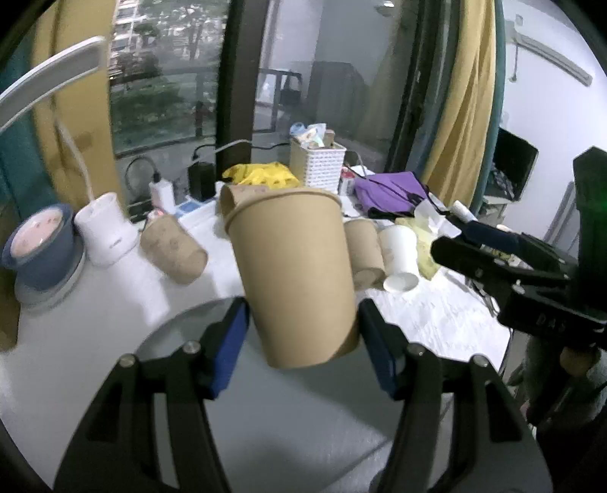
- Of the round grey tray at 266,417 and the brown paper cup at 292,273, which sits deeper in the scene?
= round grey tray
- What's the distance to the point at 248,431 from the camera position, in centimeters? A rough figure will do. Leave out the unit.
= 16
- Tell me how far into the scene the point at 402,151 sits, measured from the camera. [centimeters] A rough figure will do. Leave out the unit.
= 105
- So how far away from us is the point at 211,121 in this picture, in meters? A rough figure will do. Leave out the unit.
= 0.48
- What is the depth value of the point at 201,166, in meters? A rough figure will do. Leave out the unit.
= 0.38
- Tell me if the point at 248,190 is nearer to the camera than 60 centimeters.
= Yes.
